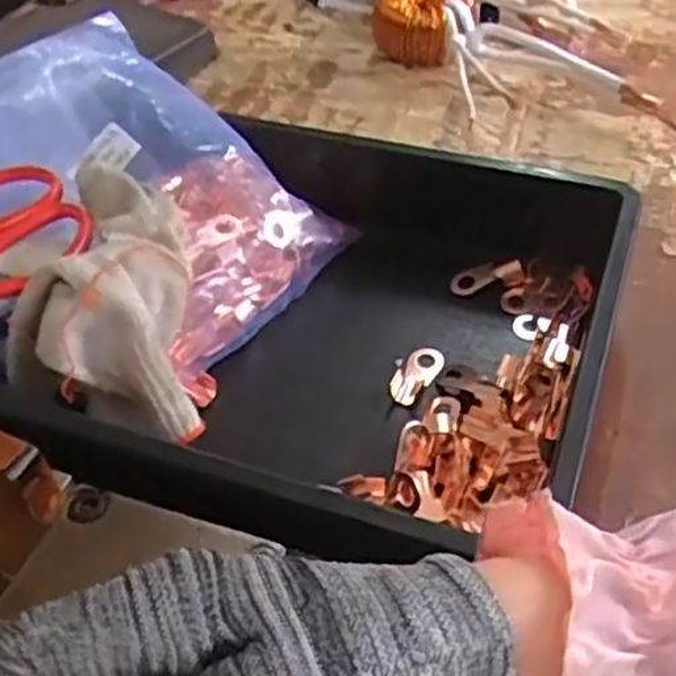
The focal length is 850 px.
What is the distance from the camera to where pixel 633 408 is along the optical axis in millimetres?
439

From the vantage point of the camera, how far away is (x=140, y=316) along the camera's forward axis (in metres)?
0.391

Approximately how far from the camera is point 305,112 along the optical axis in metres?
0.645

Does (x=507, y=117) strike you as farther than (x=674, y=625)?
Yes

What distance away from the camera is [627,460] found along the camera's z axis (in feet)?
1.365

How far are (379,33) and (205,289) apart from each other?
340 mm

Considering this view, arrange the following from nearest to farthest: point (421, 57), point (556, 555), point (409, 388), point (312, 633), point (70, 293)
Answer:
point (312, 633) → point (556, 555) → point (70, 293) → point (409, 388) → point (421, 57)

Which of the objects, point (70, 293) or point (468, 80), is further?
point (468, 80)

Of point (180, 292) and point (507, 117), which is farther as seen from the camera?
point (507, 117)

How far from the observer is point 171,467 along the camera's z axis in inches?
14.18

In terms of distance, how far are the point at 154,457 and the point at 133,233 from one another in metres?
0.133

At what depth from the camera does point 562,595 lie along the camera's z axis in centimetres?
24.0

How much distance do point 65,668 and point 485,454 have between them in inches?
9.45

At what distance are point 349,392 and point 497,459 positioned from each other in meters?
0.095

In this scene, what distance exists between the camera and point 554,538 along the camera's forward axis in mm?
247

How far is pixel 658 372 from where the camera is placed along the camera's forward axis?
451mm

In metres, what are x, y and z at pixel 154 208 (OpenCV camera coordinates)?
(-0.096, -0.068, 0.447)

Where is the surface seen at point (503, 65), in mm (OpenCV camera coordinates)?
(127, -211, 646)

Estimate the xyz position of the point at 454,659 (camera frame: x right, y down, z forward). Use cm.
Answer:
(2.9, 8.1, 21.6)

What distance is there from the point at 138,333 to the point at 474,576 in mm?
214

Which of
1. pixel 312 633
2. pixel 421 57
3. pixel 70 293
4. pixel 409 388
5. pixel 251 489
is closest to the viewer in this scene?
pixel 312 633

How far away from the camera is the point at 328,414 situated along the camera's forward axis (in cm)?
45.4

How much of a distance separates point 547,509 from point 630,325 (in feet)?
0.812
